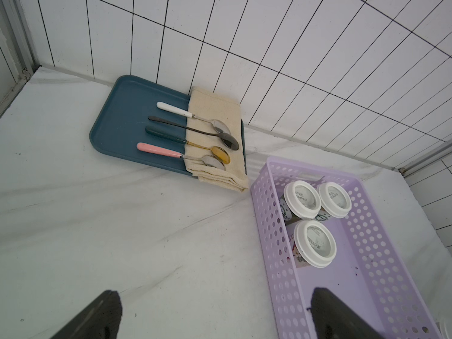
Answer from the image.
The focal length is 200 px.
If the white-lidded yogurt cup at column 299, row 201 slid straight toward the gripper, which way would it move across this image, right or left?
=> Left
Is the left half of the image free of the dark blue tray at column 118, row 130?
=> No
